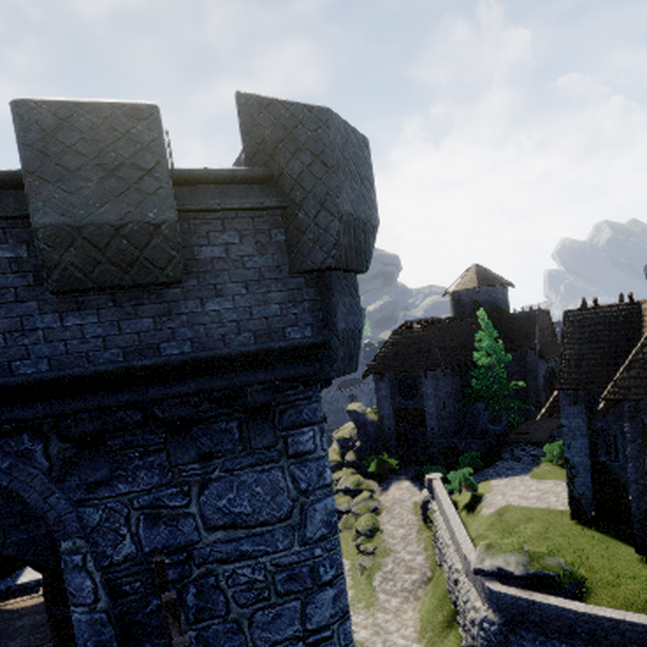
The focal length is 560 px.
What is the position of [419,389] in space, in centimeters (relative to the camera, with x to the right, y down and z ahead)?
(726, 510, 4175)

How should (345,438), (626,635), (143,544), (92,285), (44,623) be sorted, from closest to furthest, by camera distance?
(92,285) < (143,544) < (44,623) < (626,635) < (345,438)

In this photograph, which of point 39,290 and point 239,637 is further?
point 239,637

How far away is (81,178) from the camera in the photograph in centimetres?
592

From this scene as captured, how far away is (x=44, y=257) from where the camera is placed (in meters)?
5.85

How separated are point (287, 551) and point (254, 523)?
2.08 ft

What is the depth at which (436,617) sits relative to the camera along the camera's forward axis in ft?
76.2

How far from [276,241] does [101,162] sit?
2.08 metres

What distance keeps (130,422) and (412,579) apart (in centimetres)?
2510

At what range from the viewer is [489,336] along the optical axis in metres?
40.8

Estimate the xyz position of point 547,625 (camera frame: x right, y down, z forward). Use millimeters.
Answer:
(7330, 9848, 16968)

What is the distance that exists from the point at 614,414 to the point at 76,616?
71.7 feet

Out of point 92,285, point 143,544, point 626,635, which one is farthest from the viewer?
point 626,635

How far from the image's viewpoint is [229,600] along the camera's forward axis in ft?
23.1

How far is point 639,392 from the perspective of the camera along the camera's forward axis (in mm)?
18731

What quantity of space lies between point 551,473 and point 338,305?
2801cm

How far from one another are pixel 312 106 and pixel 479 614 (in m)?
18.3

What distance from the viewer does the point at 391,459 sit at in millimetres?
40983

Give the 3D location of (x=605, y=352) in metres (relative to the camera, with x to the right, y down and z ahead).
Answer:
(11.69, 1.26, 22.77)

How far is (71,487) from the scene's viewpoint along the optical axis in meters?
6.51

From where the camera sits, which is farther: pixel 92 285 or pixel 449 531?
pixel 449 531

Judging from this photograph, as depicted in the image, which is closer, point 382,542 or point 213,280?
point 213,280

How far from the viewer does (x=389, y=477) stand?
40.6 metres
